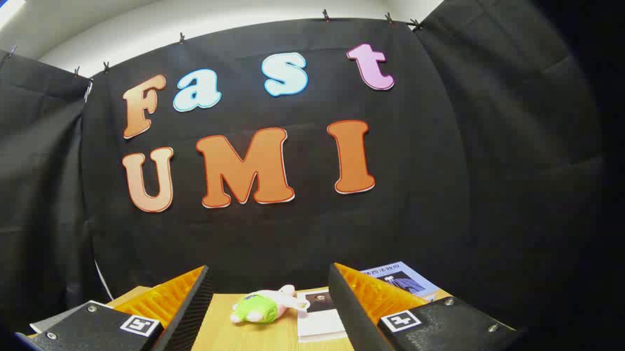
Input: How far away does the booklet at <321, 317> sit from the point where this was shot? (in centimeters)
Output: 48.2 cm
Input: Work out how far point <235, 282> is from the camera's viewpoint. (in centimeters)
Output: 77.8 cm
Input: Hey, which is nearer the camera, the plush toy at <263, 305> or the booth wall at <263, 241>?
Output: the plush toy
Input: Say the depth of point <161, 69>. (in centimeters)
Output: 85.8 cm
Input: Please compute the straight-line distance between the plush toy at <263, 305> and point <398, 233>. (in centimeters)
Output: 59.9 cm
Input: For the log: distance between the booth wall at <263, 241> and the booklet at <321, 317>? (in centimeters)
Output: 41.0 cm
